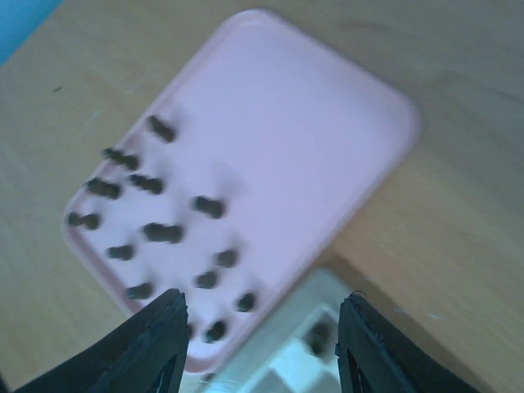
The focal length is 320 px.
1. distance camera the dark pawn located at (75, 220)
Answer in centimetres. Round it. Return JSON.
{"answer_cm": 30}
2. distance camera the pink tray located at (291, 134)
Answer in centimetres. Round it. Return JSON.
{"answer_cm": 30}
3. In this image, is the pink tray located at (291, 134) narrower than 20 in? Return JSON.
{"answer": true}
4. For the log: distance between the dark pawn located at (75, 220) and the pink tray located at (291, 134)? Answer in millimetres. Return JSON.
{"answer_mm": 219}
